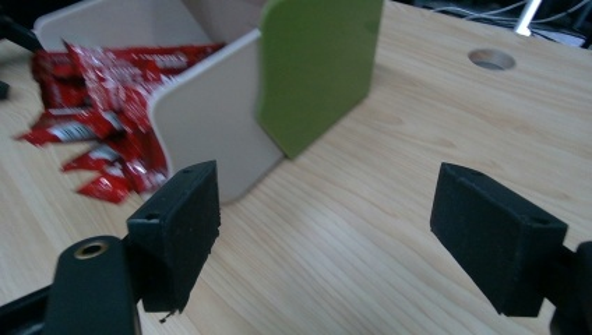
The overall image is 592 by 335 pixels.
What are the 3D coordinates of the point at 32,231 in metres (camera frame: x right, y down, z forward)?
(-0.190, 0.045, 0.218)

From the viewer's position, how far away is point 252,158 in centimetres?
21.6

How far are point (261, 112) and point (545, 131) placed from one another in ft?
0.825

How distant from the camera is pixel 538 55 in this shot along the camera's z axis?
0.347 m

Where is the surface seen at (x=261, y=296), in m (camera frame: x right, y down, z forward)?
(-0.020, 0.077, 0.182)

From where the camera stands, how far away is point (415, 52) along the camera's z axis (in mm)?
363

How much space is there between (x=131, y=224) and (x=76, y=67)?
16.6 cm

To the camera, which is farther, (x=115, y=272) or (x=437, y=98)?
(x=437, y=98)

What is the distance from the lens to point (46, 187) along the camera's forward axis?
24.4 centimetres

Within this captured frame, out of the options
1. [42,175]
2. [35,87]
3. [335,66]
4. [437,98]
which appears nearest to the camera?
[335,66]

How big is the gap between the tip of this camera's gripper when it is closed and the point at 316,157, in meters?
0.144

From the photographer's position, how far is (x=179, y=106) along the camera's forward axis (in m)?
0.144

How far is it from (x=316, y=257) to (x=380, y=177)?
0.275 feet

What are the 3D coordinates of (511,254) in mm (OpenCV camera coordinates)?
(50, 20, 69)

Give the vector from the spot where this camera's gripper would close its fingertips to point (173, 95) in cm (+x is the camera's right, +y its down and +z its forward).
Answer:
(-6.4, -4.2, 2.6)

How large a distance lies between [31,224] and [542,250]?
0.294 m

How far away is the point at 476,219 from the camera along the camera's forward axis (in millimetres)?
80

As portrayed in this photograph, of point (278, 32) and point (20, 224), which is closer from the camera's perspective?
point (278, 32)

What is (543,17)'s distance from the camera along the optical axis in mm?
1447

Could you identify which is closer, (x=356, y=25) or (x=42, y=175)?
(x=356, y=25)

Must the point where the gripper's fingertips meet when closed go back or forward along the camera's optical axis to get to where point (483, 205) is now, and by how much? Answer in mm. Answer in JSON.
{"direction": "back", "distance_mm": 35}

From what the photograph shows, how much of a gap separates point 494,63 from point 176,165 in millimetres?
369

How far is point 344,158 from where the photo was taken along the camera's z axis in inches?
9.95

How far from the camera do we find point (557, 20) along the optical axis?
1427 millimetres

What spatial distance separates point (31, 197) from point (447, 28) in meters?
0.490

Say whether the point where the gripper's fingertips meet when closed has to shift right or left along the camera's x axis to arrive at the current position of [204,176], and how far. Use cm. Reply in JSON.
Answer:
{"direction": "left", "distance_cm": 3.5}

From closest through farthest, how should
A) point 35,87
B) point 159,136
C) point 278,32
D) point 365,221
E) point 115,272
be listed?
1. point 115,272
2. point 159,136
3. point 278,32
4. point 365,221
5. point 35,87
